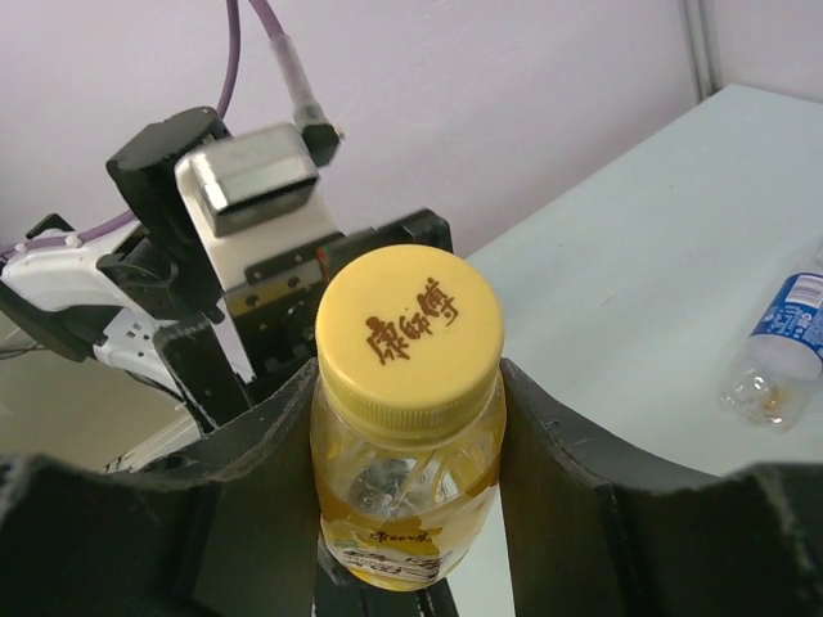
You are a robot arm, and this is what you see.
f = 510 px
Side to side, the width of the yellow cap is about 3 cm.
